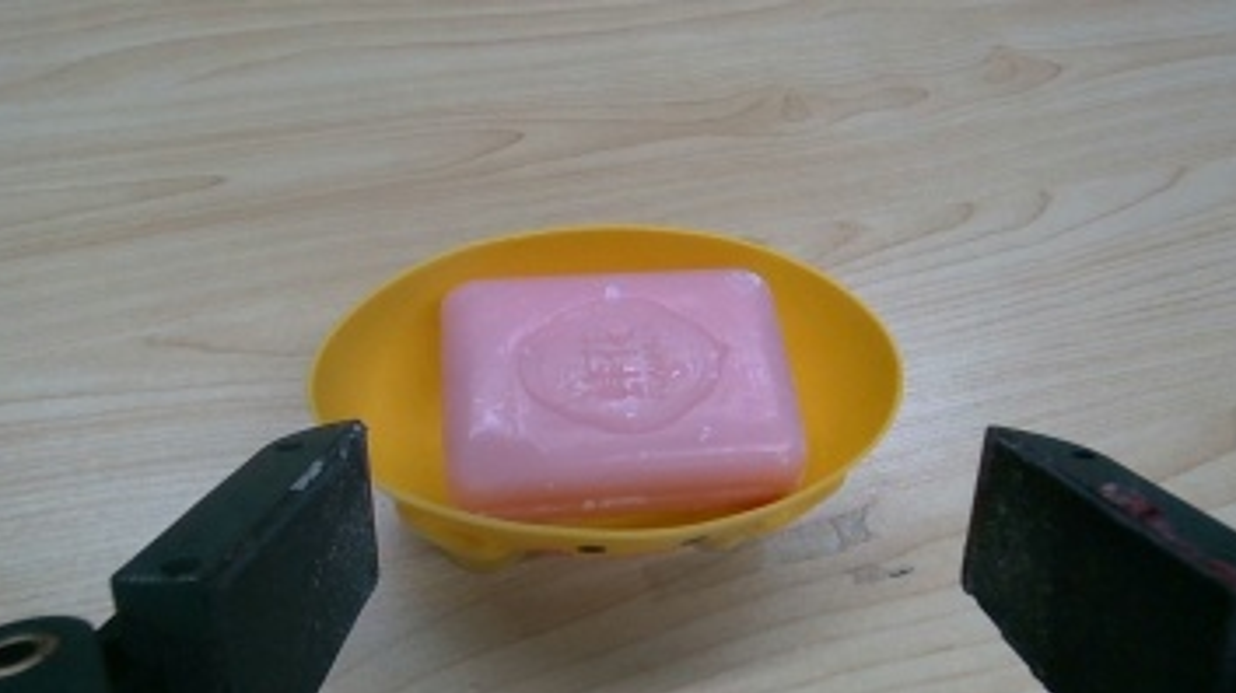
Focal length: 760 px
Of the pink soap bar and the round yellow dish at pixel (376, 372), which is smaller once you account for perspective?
pink soap bar

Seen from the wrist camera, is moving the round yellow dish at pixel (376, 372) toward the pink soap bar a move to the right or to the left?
right

